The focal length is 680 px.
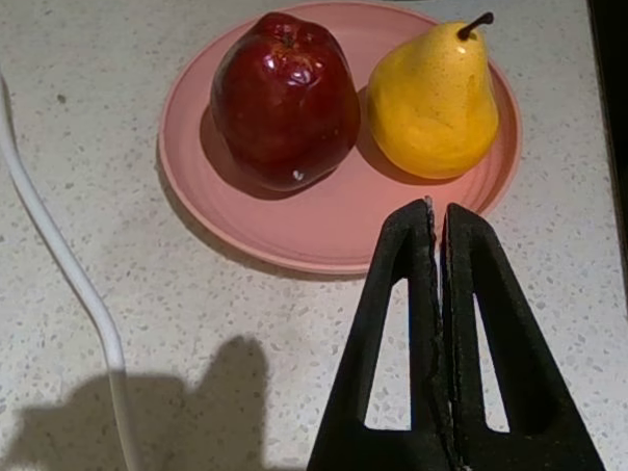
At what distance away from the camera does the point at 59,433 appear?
1.020 ft

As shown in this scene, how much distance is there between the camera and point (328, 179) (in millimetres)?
380

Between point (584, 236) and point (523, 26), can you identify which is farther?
point (523, 26)

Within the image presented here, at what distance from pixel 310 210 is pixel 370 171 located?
4.2 cm

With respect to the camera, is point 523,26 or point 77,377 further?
point 523,26

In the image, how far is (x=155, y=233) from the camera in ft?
1.21

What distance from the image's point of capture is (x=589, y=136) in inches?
15.92

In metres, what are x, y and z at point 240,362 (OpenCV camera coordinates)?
(-0.034, 0.061, 0.328)

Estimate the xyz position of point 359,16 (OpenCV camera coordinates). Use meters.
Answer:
(0.030, -0.141, 0.441)

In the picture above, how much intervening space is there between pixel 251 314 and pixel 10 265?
12.8 centimetres

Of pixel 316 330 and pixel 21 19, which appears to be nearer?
pixel 316 330

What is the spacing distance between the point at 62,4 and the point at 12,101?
0.300 feet

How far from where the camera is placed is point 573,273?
0.35 meters

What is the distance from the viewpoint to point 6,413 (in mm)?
317

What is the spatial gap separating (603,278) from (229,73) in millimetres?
218

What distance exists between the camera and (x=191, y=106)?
403 mm

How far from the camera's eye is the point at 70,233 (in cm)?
37.1

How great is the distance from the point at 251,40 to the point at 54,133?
0.15 meters

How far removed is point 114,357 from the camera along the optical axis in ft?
1.08

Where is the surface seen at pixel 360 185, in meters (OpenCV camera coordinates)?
(0.027, -0.027, 0.378)
